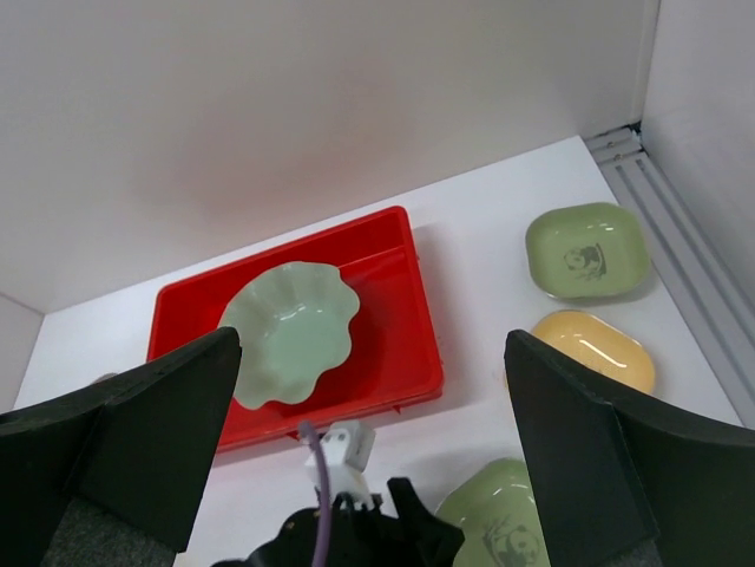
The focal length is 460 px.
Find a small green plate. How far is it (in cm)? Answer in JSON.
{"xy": [585, 248], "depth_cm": 63.6}
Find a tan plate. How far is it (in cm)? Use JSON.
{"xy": [578, 333], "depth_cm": 56.3}
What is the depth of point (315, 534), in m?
0.306
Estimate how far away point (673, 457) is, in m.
0.062
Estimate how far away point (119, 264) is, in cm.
86.0
